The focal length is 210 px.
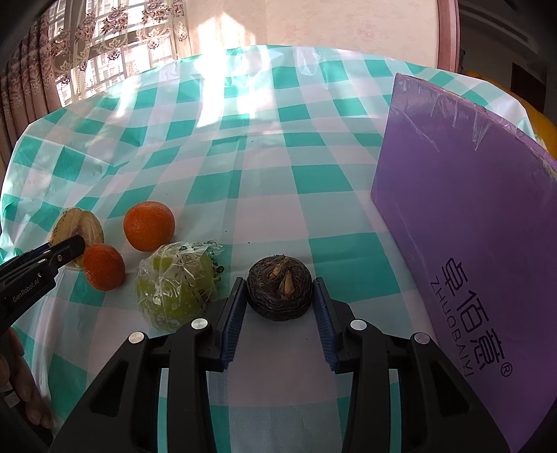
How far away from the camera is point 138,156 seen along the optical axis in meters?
0.313

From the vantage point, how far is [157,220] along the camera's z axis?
141 millimetres

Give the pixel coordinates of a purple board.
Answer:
[470, 226]

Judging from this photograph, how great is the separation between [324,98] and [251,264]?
389 millimetres

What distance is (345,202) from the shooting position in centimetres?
19.1

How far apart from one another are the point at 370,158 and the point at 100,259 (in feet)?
1.022

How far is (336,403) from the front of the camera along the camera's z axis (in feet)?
0.270

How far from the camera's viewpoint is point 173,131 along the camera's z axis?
36.4cm

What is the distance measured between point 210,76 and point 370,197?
432 mm

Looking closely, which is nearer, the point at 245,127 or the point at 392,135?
the point at 392,135

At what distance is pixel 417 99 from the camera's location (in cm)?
9.1

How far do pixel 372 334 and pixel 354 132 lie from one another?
33.6cm

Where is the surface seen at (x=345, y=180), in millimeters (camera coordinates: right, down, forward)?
(70, -54, 217)

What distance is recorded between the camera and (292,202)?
0.635ft

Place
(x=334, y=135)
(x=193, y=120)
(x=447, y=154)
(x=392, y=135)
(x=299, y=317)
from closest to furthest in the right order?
(x=447, y=154)
(x=299, y=317)
(x=392, y=135)
(x=334, y=135)
(x=193, y=120)

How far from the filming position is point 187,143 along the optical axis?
32.6 centimetres

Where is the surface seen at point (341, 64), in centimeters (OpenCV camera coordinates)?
(13.8, -37.3, 36.1)

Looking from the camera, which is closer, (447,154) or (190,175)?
(447,154)

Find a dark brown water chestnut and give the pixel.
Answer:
(279,292)
